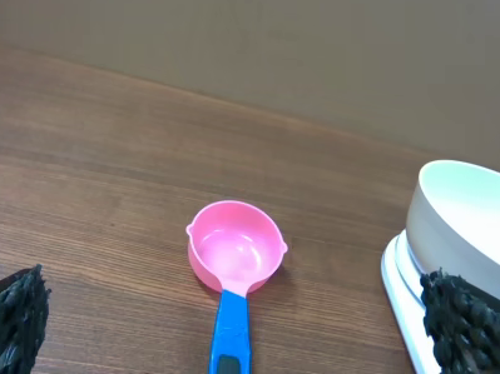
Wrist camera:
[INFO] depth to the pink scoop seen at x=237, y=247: 334 mm
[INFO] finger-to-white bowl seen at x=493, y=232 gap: 373 mm
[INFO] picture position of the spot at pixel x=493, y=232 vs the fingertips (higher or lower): Higher
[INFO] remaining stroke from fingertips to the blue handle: 112 mm
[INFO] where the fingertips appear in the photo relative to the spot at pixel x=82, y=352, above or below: Above
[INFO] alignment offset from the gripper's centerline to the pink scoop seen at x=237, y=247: 6 mm left and 146 mm down
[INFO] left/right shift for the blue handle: 10 mm left
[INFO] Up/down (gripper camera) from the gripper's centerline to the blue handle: Down
